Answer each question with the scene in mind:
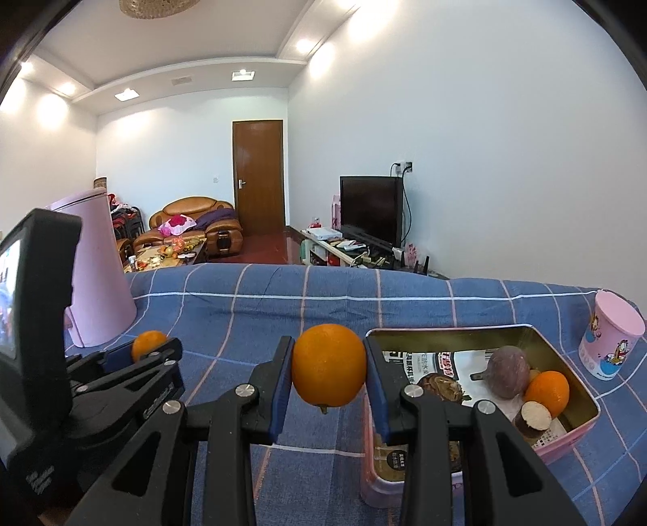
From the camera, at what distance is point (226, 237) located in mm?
2996

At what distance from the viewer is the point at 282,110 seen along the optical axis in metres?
3.628

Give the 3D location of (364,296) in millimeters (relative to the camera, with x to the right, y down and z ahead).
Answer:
(45, 20, 286)

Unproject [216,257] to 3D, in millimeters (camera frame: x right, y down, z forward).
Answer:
(-1417, -270, 2976)

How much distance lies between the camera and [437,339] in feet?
0.748

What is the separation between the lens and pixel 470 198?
1077 millimetres

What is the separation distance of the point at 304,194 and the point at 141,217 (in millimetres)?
2775

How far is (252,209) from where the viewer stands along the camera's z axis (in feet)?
13.191

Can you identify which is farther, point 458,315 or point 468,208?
point 468,208

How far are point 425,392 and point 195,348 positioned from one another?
268 mm

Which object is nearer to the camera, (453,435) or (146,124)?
(453,435)

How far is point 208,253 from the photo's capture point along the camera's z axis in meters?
2.900

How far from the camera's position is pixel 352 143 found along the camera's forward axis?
6.574 feet

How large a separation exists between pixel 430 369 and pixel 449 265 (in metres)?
1.229

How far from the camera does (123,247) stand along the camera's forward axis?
2416 mm

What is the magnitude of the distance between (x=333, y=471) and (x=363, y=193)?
1789 millimetres

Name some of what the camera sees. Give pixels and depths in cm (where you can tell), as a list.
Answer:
- cut tuber (534,419)
- pink rectangular metal tin (579,431)
- purple round fruit (508,371): 16.2 cm
